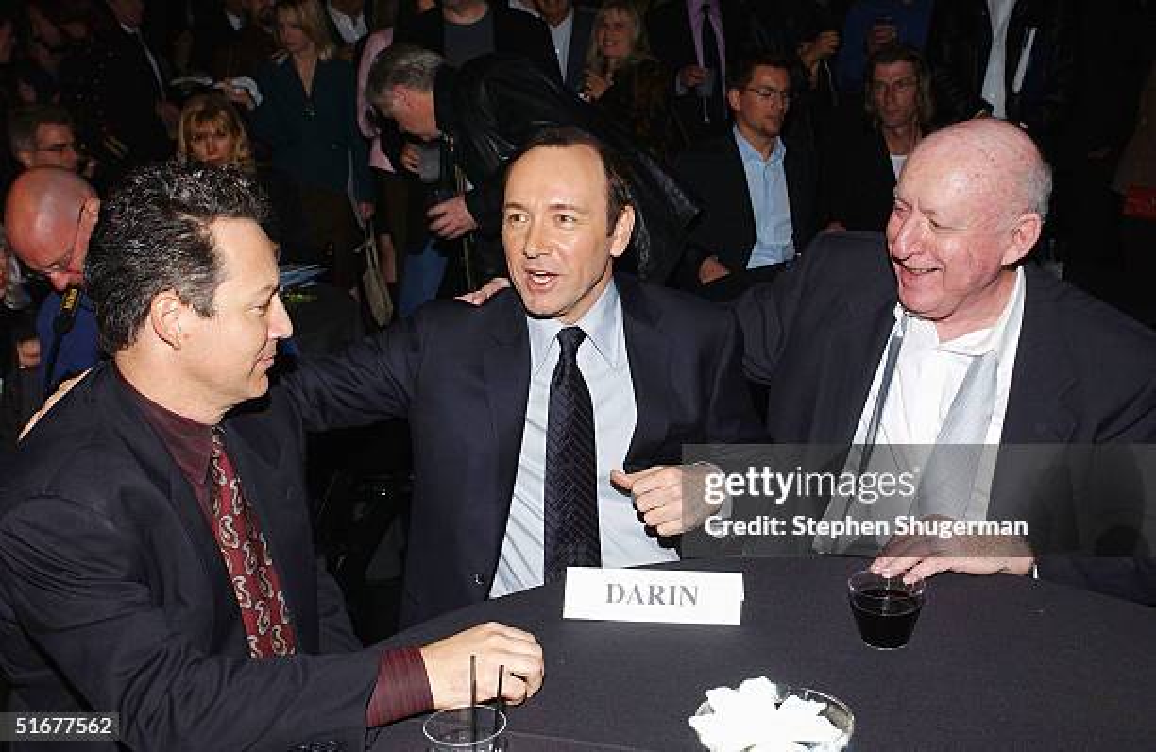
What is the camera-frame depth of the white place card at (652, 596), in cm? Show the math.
Edges: (563, 592), (744, 599)
Real span parallel to the image plane ≈ 30.7 cm
Apparent span = √((744 - 563)² + (599 - 592)²) = 181 px
Focal length ≈ 1290 px
Distance from the camera = focal length · real span / apparent span = 1290 · 30.7 / 181 = 218.8 cm
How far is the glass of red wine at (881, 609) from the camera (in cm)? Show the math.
Edges: (869, 570), (869, 646)
Real span parallel to the image plane ≈ 12.4 cm
Apparent span = 646 - 570 = 76 px
Distance from the camera = focal length · real span / apparent span = 1290 · 12.4 / 76 = 210.5 cm
